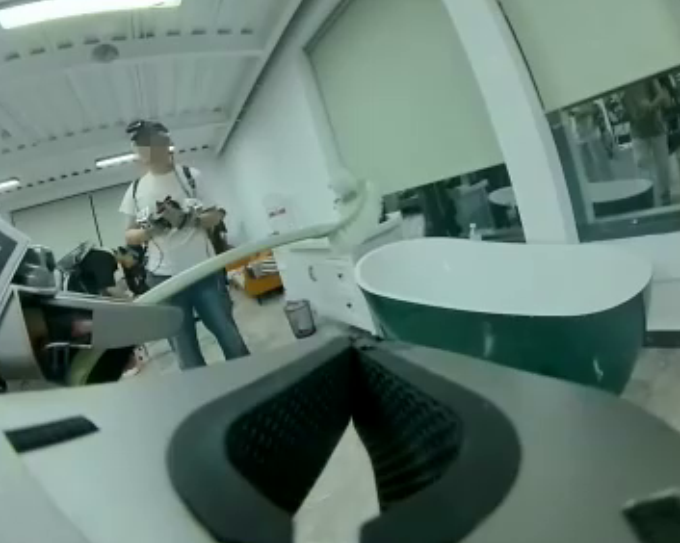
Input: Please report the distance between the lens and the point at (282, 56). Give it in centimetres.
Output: Approx. 234.3 centimetres.
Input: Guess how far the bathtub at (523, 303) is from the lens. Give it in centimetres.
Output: Approx. 126.2 centimetres.
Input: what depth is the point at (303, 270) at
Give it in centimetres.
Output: Approx. 246.8 centimetres.
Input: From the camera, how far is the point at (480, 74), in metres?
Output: Approx. 1.071 metres.
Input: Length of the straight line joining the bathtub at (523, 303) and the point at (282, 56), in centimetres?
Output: Approx. 291.0 centimetres.
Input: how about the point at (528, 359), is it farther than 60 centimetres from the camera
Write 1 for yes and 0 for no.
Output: 1
